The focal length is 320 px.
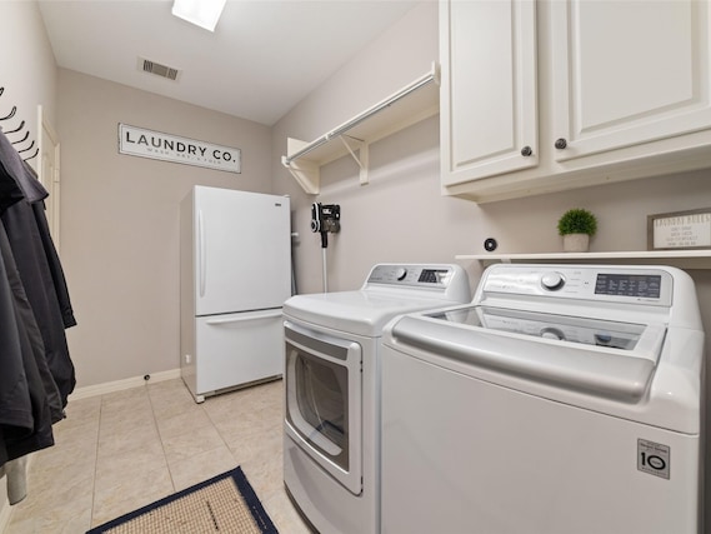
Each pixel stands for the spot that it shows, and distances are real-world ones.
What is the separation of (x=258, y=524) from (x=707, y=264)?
6.51 feet

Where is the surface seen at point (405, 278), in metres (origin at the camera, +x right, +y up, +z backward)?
(0.28, -0.06, -1.78)

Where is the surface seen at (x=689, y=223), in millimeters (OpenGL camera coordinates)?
(1099, 143, -1002)

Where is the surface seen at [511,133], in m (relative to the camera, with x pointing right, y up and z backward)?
(0.60, 0.51, -1.20)

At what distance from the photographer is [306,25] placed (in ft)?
7.26

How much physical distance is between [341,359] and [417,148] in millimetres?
1431

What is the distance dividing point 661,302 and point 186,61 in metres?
3.33

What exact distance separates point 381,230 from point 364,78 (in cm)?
117

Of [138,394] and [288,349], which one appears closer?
[288,349]

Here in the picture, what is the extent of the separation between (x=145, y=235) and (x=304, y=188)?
5.17 feet

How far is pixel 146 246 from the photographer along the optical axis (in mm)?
3139

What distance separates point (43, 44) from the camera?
226 centimetres

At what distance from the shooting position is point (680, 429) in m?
0.49

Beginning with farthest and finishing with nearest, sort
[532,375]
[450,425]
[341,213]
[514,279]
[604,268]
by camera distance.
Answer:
1. [341,213]
2. [514,279]
3. [604,268]
4. [450,425]
5. [532,375]

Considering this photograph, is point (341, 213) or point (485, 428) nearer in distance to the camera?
point (485, 428)

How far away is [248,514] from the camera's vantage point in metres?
1.47

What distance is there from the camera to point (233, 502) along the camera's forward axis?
60.8 inches

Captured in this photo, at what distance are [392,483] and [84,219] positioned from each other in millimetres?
3237

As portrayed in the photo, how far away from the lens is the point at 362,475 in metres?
1.11

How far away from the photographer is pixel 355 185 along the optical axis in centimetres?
253

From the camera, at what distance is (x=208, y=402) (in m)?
2.66

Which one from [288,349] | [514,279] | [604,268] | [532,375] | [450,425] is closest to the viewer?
[532,375]

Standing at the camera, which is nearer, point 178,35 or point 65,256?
point 178,35
